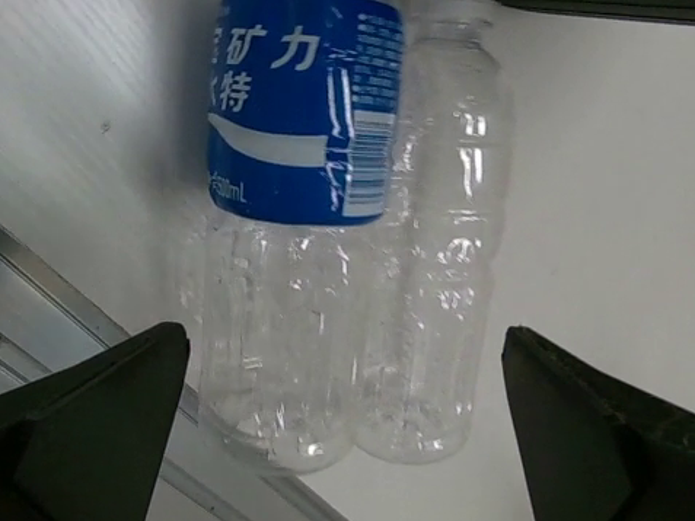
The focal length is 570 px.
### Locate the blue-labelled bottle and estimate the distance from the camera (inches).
(292, 210), 7 in

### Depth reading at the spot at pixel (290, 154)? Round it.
7 in.

